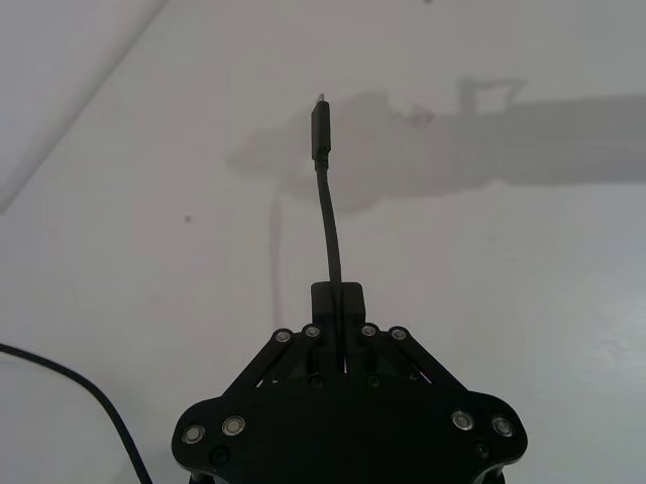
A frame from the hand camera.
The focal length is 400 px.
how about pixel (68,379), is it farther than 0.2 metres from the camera yes
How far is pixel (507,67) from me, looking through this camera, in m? 0.311 metres
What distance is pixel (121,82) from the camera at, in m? 0.354 metres
